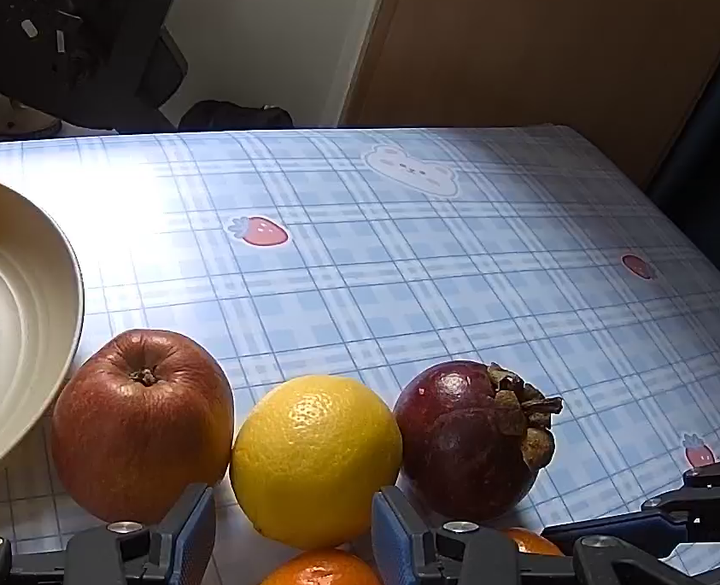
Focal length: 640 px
Which sits closer to the camera, point x=193, y=401 or point x=192, y=126, in this frame? Answer: Point x=193, y=401.
Estimate depth: point x=715, y=1. Answer: 18.8 in.
In this image, is point x=246, y=535 over 4 in away from the camera? Answer: Yes.
Could you estimate how far point x=670, y=514 is from the camera? Answer: 7.9 in.
Report the depth value at point x=586, y=248. Answer: 16.6 in.
How far does point x=585, y=340 lie from the point of view of this shot? Answer: 13.8 in.
